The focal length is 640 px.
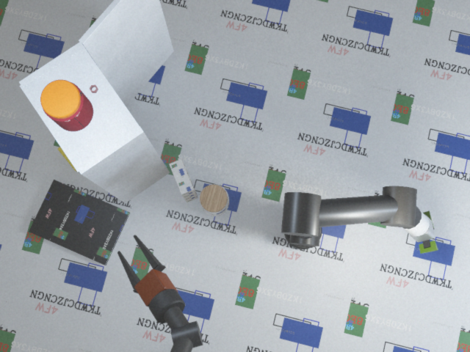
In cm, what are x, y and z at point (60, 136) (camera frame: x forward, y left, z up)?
(138.4, 37.8, 8.7)

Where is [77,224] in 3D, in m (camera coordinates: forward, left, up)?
(1.885, 0.465, -0.142)

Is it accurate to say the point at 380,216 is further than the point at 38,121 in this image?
No

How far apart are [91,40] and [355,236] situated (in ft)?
3.117

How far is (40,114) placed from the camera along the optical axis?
139.1cm

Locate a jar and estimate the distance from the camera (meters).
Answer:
(67, 105), 1.273 meters

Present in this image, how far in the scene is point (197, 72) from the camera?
1.973 m

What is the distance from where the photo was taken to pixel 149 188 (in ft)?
6.289

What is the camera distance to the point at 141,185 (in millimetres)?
1838

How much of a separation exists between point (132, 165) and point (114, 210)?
1.172ft

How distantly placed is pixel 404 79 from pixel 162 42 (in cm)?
74.5

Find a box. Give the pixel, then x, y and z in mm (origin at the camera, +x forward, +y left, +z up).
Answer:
[183,180], at (1734, 140, -13)

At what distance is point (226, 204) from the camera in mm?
1823

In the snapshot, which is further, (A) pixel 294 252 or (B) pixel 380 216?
(A) pixel 294 252

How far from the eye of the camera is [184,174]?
173.6 centimetres

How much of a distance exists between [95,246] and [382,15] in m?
1.131

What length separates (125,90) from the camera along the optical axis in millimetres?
1852

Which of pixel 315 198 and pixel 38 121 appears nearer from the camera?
pixel 315 198

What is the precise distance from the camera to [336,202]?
1.461 m
